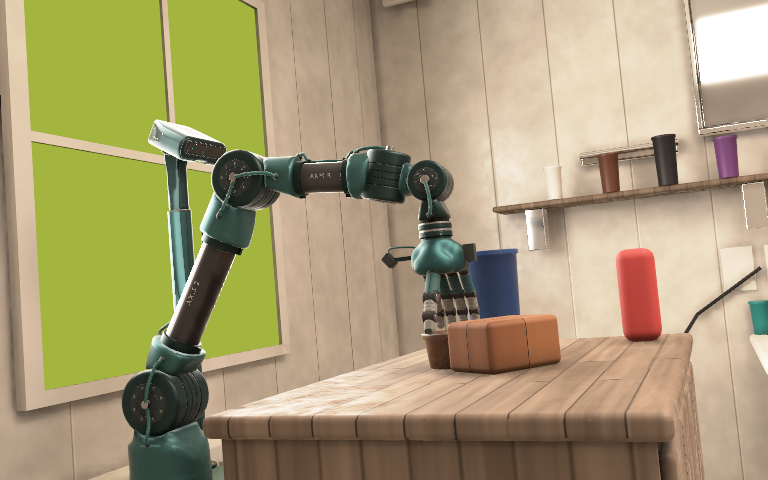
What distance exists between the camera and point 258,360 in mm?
2474

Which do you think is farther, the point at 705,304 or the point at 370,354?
the point at 370,354

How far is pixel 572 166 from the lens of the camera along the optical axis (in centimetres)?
325.2

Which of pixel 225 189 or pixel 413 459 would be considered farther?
pixel 225 189

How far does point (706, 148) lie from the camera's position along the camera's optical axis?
9.951 ft

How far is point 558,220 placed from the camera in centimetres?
327.1

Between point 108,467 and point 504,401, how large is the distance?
132.8 centimetres

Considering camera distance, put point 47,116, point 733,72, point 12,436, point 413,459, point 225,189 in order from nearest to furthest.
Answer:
point 413,459 < point 225,189 < point 12,436 < point 47,116 < point 733,72

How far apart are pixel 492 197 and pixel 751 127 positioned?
1100 millimetres

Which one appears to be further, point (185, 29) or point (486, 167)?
point (486, 167)

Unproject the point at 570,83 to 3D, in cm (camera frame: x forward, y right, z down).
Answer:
(326.5, 82.9, -69.6)

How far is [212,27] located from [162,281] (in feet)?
2.887

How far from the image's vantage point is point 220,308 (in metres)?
2.278

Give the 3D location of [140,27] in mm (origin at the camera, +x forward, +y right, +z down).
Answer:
(2076, -688, -600)

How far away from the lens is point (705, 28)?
299.6 cm

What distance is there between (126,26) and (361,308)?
162.3 centimetres

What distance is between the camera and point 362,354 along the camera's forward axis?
319.8 centimetres

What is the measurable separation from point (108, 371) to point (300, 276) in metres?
1.037

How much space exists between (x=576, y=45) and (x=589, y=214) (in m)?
0.754

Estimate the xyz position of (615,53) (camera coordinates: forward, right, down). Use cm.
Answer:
(319.0, 100.5, -81.0)

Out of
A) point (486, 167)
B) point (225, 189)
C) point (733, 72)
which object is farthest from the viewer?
point (486, 167)

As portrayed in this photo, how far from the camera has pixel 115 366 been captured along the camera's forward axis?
1.858 m

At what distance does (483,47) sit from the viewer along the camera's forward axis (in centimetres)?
343.2
